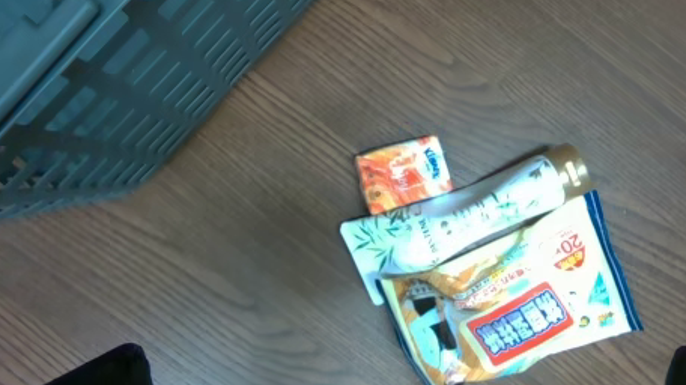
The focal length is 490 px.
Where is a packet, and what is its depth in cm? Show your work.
Location: (527, 298)
Opposite edges: (406, 354), (618, 264)
Span in pixels = sqrt((618 - 406)^2 + (354 - 264)^2) = 230 px
Physical span: about 20.3 cm
Distance = focal length * physical span / span in pixels = 490 * 20.3 / 230 = 43.2 cm
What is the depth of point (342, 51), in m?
0.443
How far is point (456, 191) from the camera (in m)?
0.427
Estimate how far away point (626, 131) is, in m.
0.465
